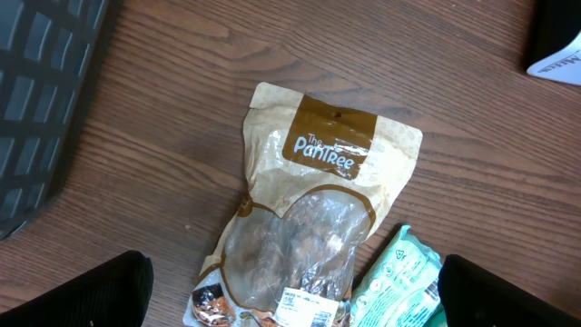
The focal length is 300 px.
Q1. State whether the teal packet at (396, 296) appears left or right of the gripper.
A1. Right.

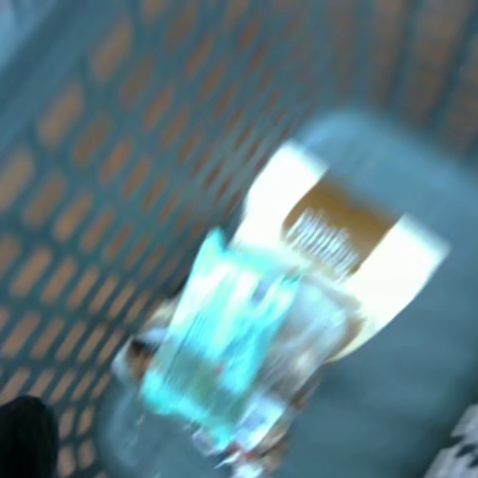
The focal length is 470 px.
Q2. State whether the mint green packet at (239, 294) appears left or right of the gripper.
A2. Left.

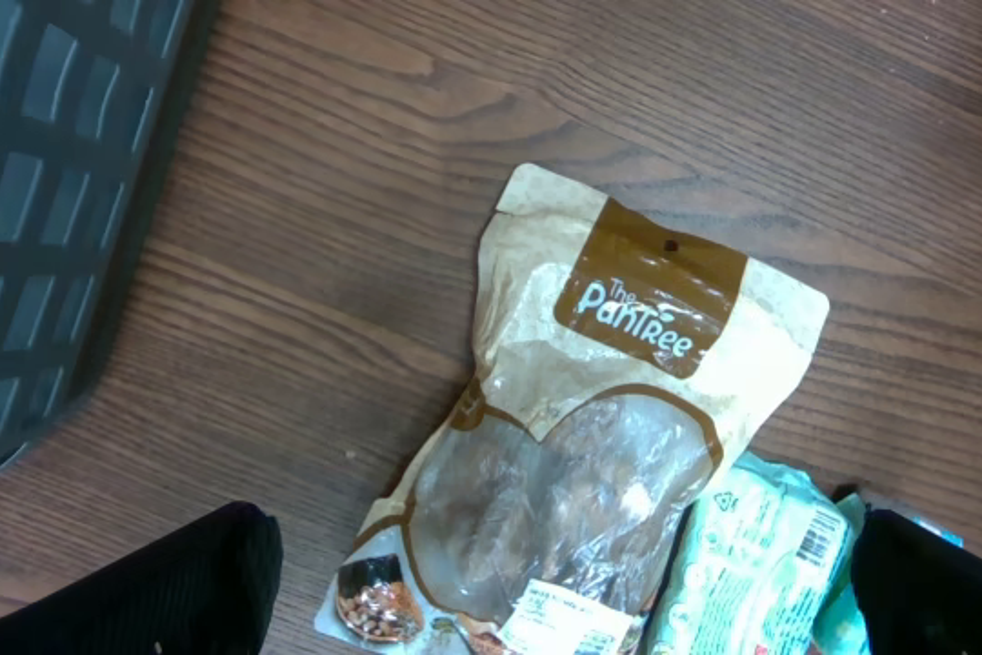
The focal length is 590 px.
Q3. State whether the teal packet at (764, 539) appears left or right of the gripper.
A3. Right.

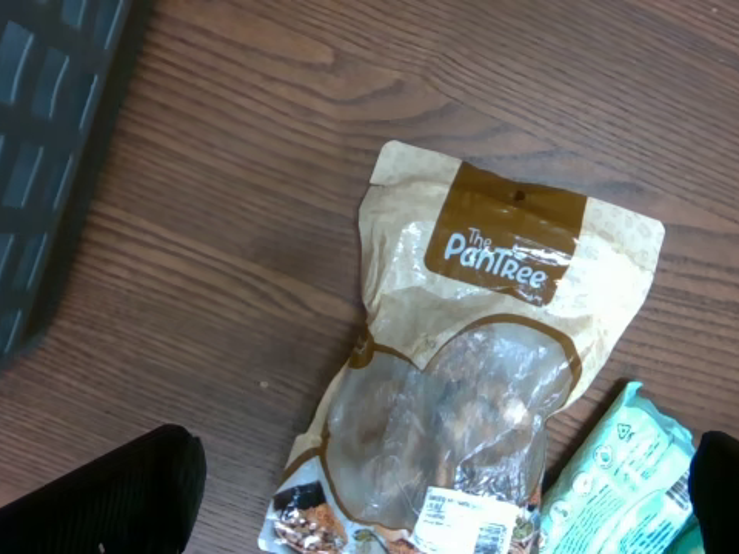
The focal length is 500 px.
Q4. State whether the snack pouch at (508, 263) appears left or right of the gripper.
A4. Right.

